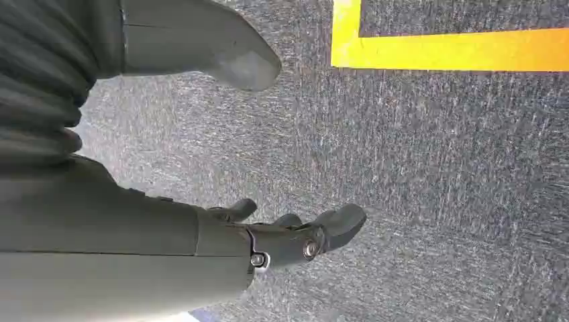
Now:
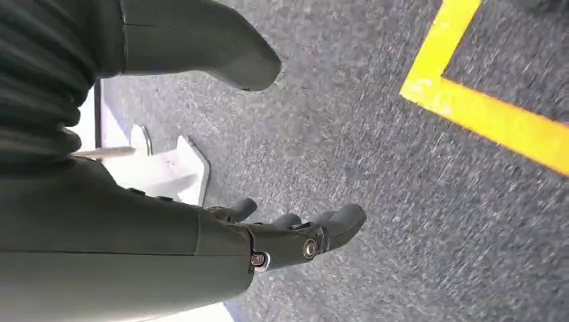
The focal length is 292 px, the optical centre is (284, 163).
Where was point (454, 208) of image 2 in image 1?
[418, 143]
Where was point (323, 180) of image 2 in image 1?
[296, 175]
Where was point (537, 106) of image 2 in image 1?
[443, 28]
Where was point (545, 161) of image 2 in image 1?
[469, 67]
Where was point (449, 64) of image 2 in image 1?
[361, 24]
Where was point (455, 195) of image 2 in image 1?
[413, 131]
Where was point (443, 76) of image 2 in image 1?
[360, 36]
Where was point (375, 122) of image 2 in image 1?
[320, 100]
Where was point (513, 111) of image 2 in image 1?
[427, 40]
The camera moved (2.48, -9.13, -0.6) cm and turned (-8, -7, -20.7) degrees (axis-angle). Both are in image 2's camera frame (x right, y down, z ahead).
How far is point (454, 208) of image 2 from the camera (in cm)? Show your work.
Match in image 1: (418, 143)
Lens distortion: small
Corrected for the turn = (418, 143) rotated by (8, 7, 20.7) degrees = (470, 159)
Disparity in y = 159 − 208 = -49 px
Pixels from centre = 159 − 163 = -4 px
Depth = (focal length × move down − pixels from centre × move ahead) / disparity = (292 × (-9.13) − (-4) × (-0.6)) / (-49) = (-2665.96 − 2.4) / (-49) = -2668.36 / (-49) = 54.5 cm
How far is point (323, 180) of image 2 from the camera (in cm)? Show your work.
Match in image 1: (296, 175)
Lens distortion: small
Corrected for the turn = (296, 175) rotated by (8, 7, 20.7) degrees = (334, 145)
Disparity in y = 145 − 180 = -35 px
Pixels from centre = 145 − 163 = -18 px
Depth = (focal length × move down − pixels from centre × move ahead) / disparity = (292 × (-9.13) − (-18) × (-0.6)) / (-35) = (-2665.96 − 10.8) / (-35) = -2676.76 / (-35) = 76.5 cm
